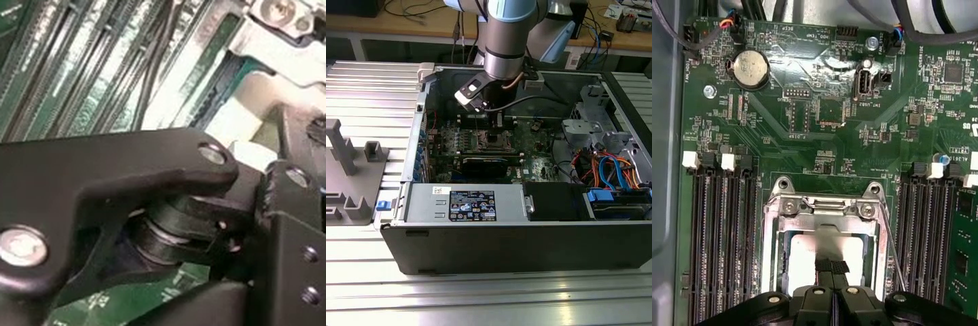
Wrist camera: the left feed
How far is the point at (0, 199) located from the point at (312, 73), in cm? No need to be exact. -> 9 cm
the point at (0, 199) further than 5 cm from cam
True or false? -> True
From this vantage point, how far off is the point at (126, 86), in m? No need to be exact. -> 0.16 m
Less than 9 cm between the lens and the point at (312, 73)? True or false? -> False
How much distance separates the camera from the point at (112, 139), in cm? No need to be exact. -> 10 cm
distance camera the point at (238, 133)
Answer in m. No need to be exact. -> 0.15 m
